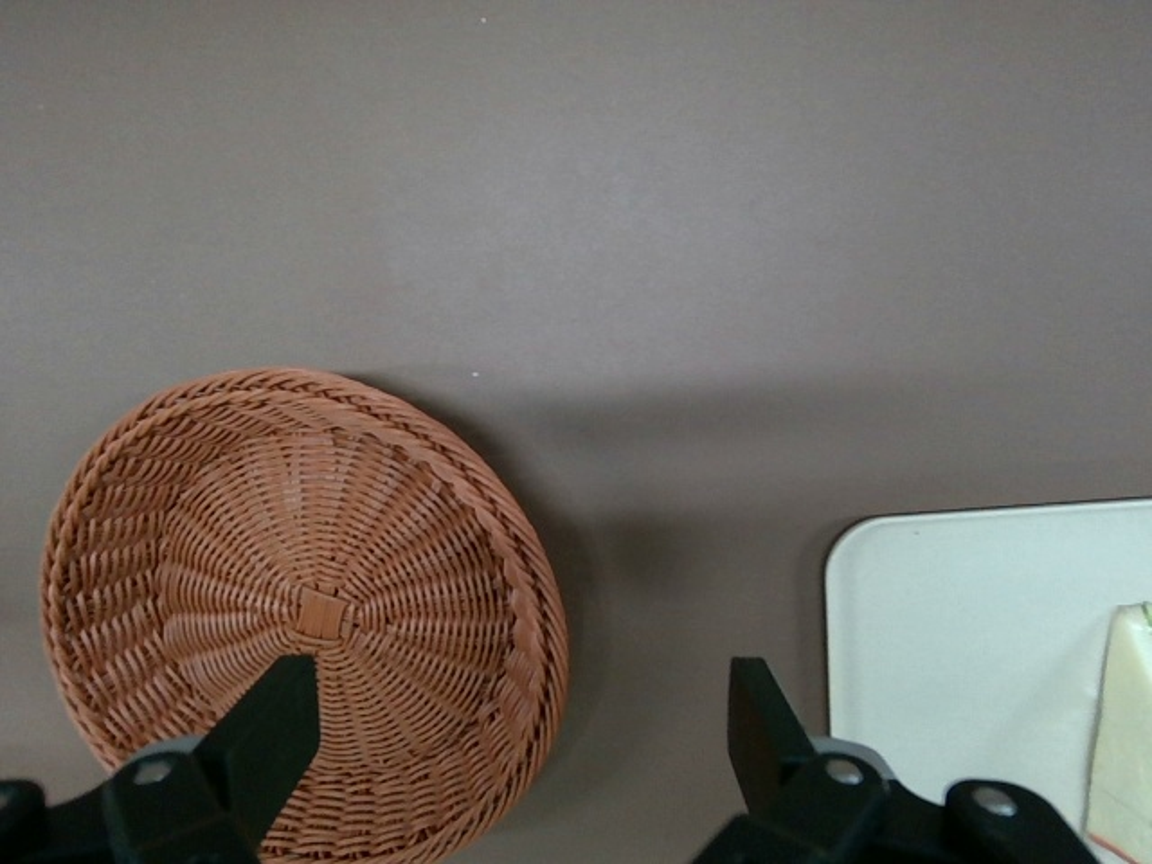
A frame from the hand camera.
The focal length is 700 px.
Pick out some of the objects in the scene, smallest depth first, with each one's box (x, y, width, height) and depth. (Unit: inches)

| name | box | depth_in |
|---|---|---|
| white tray | [826, 499, 326, 329] | 15.5 |
| brown wicker basket | [41, 369, 526, 493] | 16.3 |

